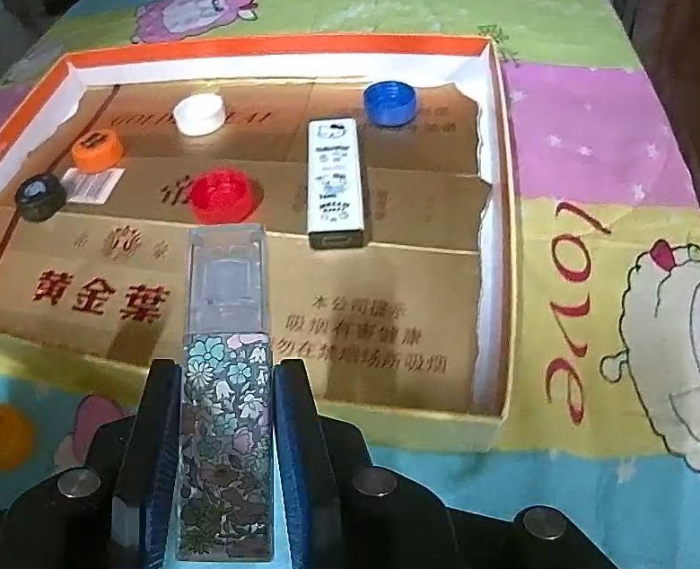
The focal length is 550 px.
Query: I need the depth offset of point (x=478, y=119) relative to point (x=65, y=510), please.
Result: Point (x=478, y=119) is 0.226 meters farther back.
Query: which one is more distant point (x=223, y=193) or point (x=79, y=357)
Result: Point (x=223, y=193), by depth.
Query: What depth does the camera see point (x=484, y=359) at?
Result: Depth: 0.215 meters.
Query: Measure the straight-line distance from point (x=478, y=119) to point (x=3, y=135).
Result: roughly 0.293 meters
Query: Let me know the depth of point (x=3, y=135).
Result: Around 0.294 meters.
